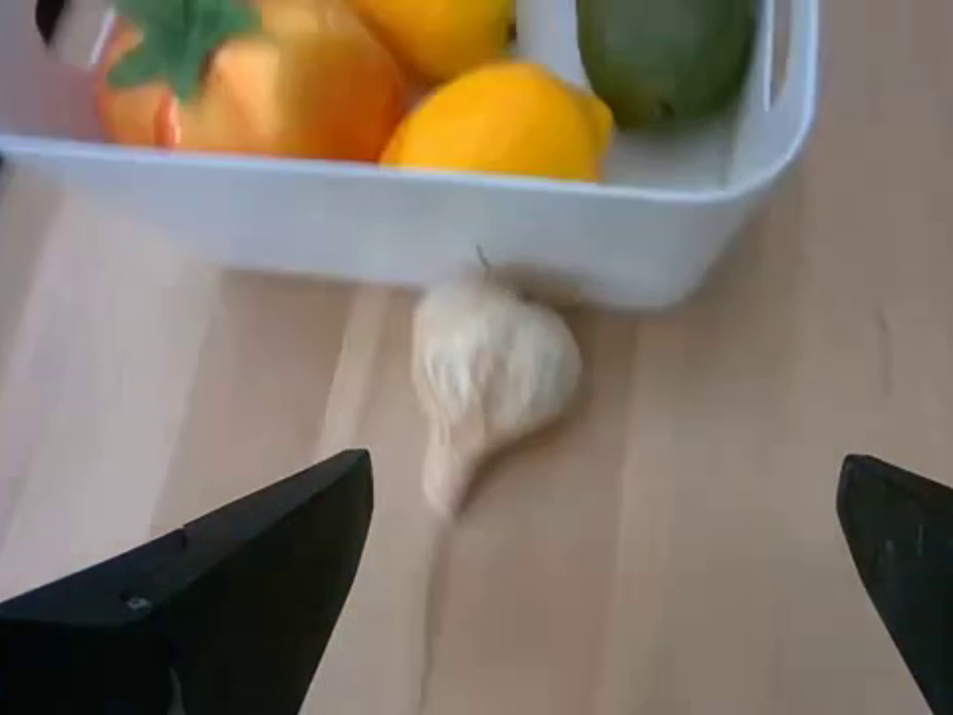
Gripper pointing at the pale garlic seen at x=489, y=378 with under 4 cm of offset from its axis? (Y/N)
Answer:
Y
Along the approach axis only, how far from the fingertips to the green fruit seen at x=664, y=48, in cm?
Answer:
Looks like 9.7 cm.
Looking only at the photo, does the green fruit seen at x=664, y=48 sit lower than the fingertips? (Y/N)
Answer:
N.
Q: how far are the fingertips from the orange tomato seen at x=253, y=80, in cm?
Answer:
It measures 13.3 cm.
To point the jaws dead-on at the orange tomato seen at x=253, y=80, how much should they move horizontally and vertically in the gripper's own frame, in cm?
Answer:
You'd move 8.5 cm left and 6.7 cm up.
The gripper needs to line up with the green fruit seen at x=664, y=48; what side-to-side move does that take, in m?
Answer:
It comes to 0.020 m right.
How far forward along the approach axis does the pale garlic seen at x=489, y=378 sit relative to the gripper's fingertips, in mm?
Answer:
Estimated 55 mm.
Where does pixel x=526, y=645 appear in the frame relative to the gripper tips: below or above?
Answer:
Pixel x=526, y=645 appears below the gripper tips in the frame.
